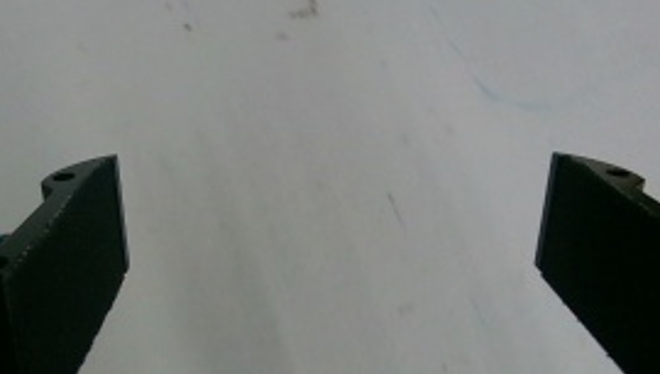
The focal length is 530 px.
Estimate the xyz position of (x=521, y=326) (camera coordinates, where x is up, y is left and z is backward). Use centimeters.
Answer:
(-5.6, -7.7, -23.0)

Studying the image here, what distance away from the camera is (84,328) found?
8.1 centimetres

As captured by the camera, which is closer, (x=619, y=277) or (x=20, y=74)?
(x=619, y=277)

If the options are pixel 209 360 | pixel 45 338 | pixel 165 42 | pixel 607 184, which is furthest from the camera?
pixel 165 42

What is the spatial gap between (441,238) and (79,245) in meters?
0.173

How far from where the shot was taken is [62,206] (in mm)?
75

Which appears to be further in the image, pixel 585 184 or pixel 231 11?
pixel 231 11

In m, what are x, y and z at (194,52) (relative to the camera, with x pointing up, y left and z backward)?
(0.058, 0.059, -0.222)

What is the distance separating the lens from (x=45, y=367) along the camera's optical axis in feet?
0.225

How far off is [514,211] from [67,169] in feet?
0.648

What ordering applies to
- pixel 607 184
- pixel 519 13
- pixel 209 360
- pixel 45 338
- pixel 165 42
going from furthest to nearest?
pixel 519 13 → pixel 165 42 → pixel 209 360 → pixel 607 184 → pixel 45 338

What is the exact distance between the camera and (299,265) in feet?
0.698

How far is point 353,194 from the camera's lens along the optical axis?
0.225 meters

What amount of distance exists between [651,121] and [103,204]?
26.7 centimetres

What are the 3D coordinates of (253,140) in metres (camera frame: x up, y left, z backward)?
(0.020, 0.033, -0.220)

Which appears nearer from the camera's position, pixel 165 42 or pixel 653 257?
pixel 653 257

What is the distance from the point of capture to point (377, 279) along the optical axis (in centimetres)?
21.9

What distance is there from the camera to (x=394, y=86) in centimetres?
24.2

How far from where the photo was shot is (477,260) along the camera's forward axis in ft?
0.761

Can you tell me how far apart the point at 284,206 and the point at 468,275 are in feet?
0.266

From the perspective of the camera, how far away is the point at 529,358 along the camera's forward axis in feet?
0.745

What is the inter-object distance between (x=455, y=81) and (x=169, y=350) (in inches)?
6.65

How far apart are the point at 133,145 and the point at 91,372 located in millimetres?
86
